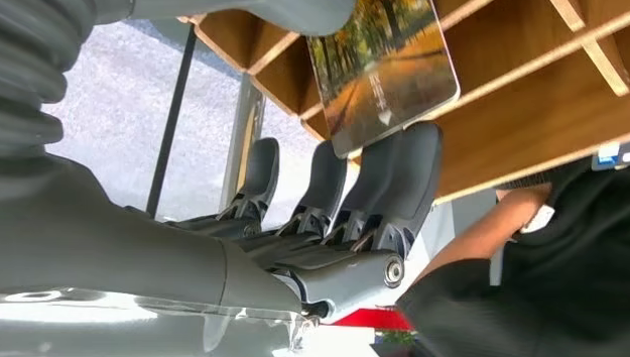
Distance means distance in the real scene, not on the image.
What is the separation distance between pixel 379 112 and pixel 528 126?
0.056 meters

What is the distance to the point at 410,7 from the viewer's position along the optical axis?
0.123m

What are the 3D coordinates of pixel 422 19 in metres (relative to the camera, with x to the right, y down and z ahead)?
(0.031, -0.045, 0.120)

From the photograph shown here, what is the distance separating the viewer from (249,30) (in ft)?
0.521

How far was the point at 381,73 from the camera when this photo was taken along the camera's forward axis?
0.431 feet

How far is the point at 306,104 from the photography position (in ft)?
0.544

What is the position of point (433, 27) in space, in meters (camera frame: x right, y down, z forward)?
(0.033, -0.042, 0.117)

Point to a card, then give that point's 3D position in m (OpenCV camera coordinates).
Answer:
(381,44), at (0.021, -0.041, 0.131)

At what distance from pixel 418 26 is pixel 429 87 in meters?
0.018

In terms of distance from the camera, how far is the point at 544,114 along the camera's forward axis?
0.140 metres

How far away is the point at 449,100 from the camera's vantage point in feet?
0.374

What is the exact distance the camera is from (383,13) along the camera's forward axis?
13.0 cm

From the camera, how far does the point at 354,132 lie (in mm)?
141
